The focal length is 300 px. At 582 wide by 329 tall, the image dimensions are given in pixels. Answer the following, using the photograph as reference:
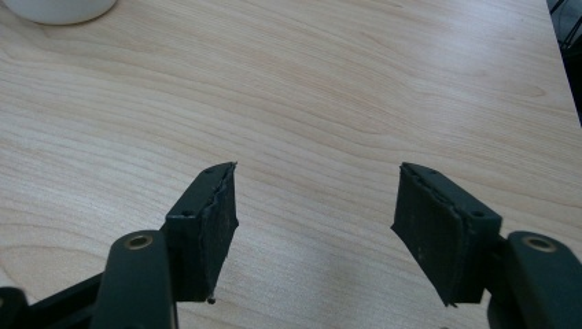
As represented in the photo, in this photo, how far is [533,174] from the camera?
170mm

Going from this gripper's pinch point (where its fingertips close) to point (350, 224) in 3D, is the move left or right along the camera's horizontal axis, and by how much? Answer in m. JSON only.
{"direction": "right", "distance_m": 0.020}

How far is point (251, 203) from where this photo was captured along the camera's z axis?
0.143 meters

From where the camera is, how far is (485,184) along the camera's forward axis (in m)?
0.163

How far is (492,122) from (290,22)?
15.8cm

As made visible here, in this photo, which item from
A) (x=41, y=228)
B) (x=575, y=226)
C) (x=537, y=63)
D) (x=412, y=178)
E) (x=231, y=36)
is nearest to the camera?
(x=412, y=178)

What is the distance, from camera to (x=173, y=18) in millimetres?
215

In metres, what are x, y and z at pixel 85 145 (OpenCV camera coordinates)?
(-0.104, -0.009, 0.150)

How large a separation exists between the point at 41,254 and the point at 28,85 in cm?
10.5

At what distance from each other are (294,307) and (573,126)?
21.7 cm

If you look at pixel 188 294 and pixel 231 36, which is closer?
pixel 188 294

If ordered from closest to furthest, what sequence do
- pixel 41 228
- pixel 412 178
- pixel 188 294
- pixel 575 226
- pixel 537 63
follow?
1. pixel 188 294
2. pixel 412 178
3. pixel 41 228
4. pixel 575 226
5. pixel 537 63

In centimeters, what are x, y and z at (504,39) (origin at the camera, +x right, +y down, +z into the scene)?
(17.9, -10.5, 24.7)

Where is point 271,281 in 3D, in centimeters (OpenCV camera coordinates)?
(-0.8, 4.9, 12.4)

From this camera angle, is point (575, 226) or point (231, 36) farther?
point (231, 36)

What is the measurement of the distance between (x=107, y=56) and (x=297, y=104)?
12.3 centimetres

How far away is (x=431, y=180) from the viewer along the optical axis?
0.088m

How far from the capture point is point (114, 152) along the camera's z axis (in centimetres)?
15.0

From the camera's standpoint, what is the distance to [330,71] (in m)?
0.201

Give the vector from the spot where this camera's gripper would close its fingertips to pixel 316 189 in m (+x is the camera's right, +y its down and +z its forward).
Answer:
(0.004, 0.006, 0.038)

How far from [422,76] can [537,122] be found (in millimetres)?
80

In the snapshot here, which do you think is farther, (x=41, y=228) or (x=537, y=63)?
(x=537, y=63)

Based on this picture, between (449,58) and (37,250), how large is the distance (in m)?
0.272

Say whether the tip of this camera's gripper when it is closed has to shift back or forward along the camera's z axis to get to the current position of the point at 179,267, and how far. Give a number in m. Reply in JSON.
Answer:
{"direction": "back", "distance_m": 0.043}

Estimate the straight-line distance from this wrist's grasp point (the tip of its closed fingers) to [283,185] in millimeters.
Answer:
39

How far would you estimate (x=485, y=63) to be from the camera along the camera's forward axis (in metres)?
0.225

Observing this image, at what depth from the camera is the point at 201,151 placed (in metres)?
0.156
